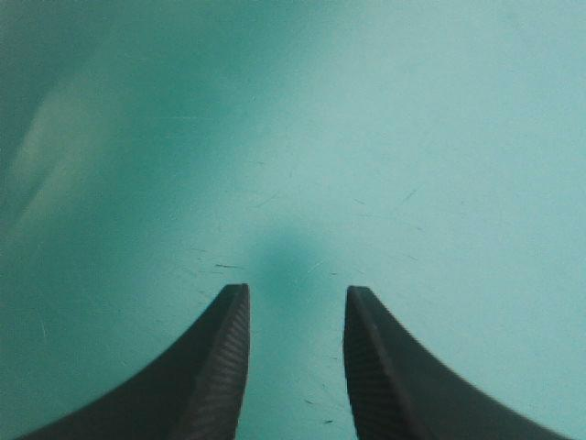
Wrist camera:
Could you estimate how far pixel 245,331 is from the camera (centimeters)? Approximately 11.5 centimeters.
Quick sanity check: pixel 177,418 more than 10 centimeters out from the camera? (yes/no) No.
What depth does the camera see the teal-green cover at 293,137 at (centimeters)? Approximately 33.7 centimeters.
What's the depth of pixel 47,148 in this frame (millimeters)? Approximately 332 millimeters.
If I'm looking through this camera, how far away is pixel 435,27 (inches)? Approximately 13.7 inches.
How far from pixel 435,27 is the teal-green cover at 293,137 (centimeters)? Approximately 13.9 centimeters.
